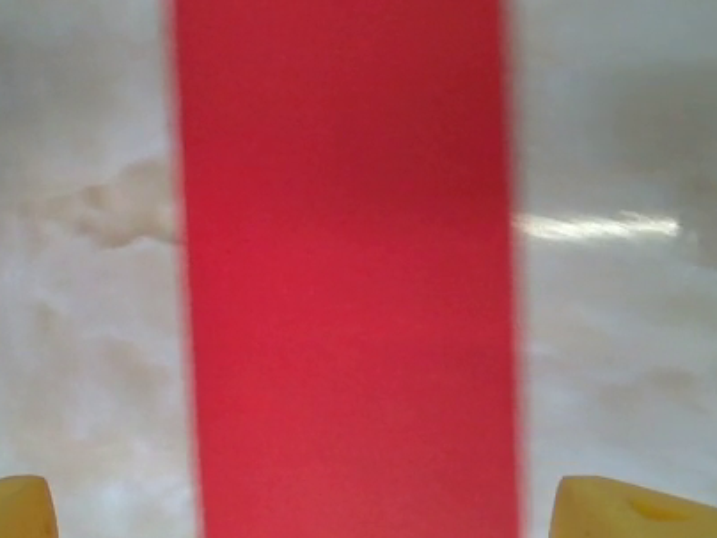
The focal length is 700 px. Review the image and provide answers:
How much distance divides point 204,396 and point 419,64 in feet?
0.364

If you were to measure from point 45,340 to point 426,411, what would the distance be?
13.9 centimetres

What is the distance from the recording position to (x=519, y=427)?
16.3 cm

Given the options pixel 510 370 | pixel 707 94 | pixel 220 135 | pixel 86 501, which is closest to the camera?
pixel 707 94

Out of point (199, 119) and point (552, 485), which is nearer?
point (552, 485)

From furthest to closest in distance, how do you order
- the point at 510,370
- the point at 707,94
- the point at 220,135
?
the point at 220,135 > the point at 510,370 > the point at 707,94

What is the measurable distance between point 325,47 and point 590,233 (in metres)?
0.080

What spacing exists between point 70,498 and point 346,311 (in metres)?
0.129

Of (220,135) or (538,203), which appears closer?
(538,203)

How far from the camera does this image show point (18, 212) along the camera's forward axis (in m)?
0.236

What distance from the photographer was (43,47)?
224 millimetres

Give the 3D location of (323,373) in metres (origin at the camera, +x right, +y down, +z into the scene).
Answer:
(-0.009, 0.027, 0.185)

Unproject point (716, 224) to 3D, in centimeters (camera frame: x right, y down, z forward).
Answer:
(7.0, -0.9, 14.3)

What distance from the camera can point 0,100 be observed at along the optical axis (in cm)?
23.6

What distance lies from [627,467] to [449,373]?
0.042 meters

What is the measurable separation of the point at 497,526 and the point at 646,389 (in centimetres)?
4.7

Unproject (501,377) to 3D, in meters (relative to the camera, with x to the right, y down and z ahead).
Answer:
(0.032, 0.025, 0.164)

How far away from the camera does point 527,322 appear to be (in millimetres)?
161

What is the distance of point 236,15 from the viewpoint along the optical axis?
0.189 meters

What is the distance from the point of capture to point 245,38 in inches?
7.40

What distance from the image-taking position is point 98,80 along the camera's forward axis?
214 millimetres

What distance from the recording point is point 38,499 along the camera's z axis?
0.087 metres

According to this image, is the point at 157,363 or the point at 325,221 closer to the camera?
the point at 325,221
